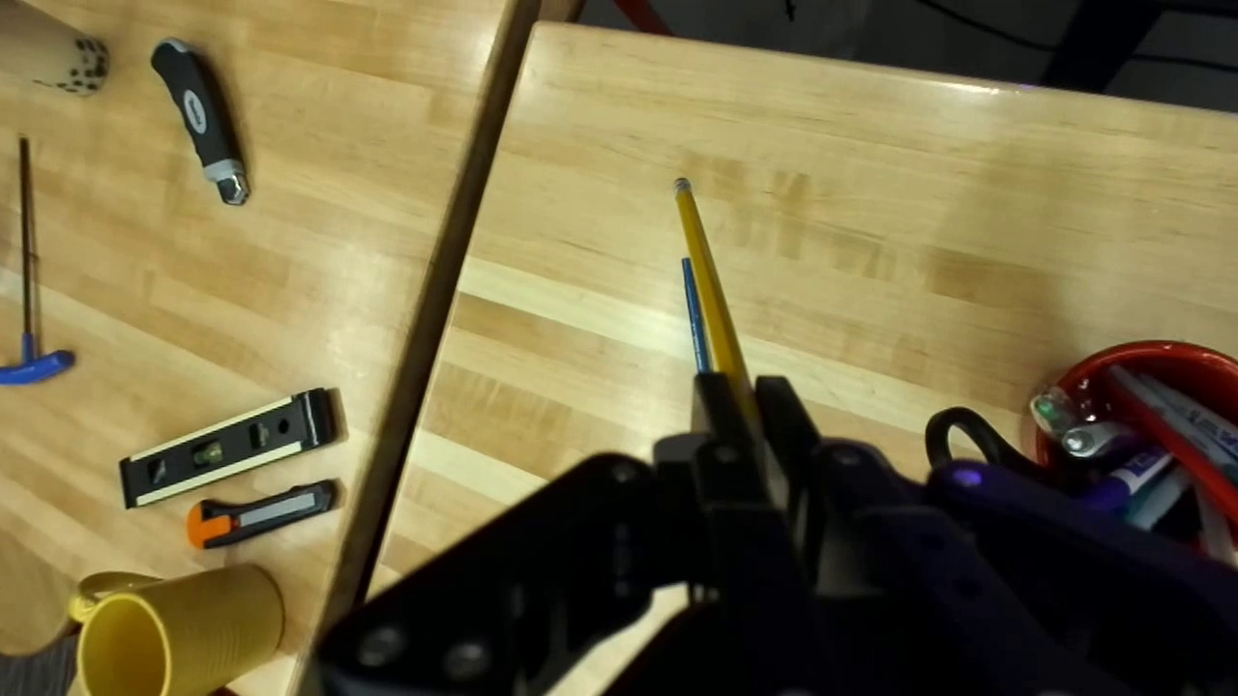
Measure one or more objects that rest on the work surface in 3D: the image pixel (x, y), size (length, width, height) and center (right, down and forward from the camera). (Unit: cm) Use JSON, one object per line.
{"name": "orange black box cutter", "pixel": [211, 523], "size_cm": [14.6, 3.7, 1.8], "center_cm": [-27.7, 12.9, 55.5]}

